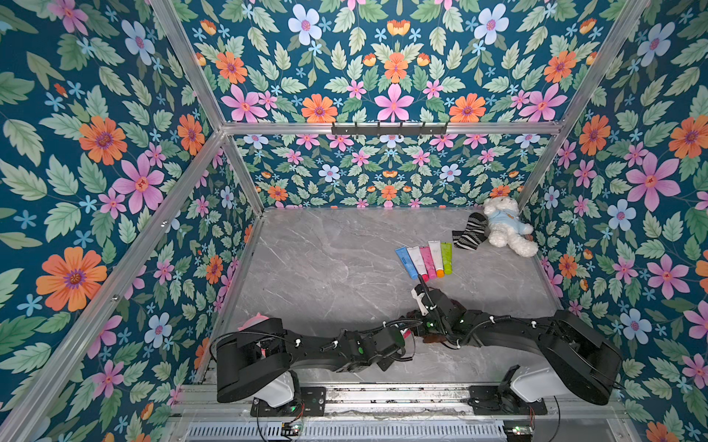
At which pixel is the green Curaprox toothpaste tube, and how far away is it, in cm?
(447, 247), 108.0 cm
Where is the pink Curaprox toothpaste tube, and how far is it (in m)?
(426, 252), 1.064 m
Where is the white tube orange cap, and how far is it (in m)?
(435, 246), 1.082 m
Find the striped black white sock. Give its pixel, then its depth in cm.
(477, 230), 112.1 cm
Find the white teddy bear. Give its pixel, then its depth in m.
(506, 229), 1.044 m
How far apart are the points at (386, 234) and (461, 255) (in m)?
0.312
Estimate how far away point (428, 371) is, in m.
0.804
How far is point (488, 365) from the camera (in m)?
0.814
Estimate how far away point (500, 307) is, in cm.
93.8
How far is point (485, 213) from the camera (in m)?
1.081
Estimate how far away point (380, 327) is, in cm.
66.6
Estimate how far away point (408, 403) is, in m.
0.758
